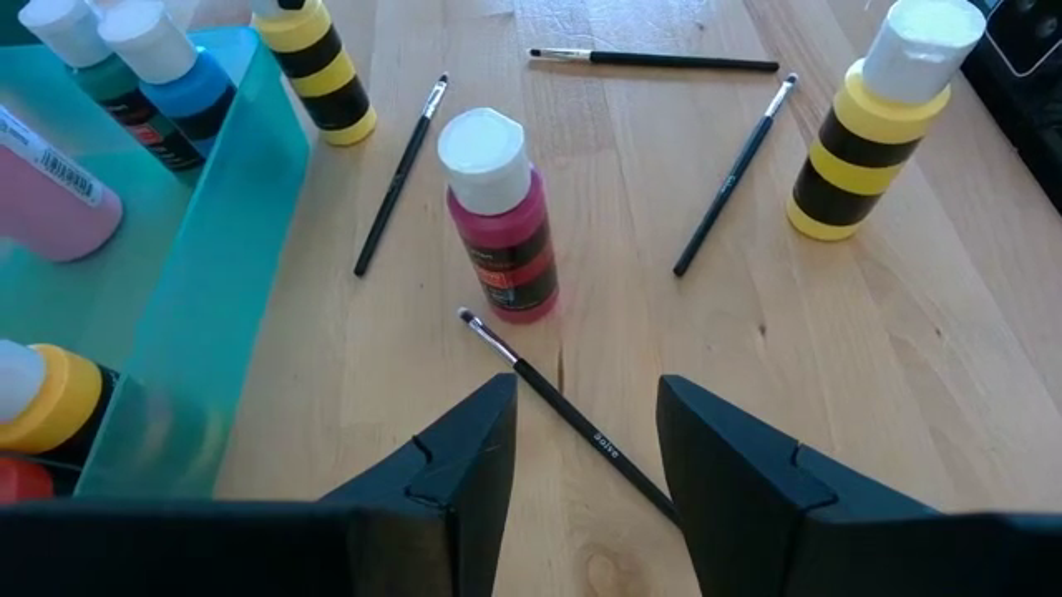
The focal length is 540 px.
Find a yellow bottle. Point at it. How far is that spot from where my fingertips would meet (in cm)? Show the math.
Where the fingertips would meet: at (585, 397), depth ≈ 11.0 cm
Yellow bottle: at (890, 100), depth ≈ 17.9 cm
Ahead = object depth - fingertip depth = 17.9 - 11.0 = 6.9 cm
Right of the fingertips ≈ 10.9 cm
Down from the fingertips ≈ -8.8 cm
Straight-line distance = sqrt(ahead^2 + right^2 + down^2) = sqrt(6.9^2 + 10.9^2 + (-8.8)^2) = 15.6 cm
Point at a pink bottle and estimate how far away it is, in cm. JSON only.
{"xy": [495, 193], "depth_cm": 16.6}
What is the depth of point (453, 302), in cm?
25.2
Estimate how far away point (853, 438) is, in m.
0.20
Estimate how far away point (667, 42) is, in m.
0.32
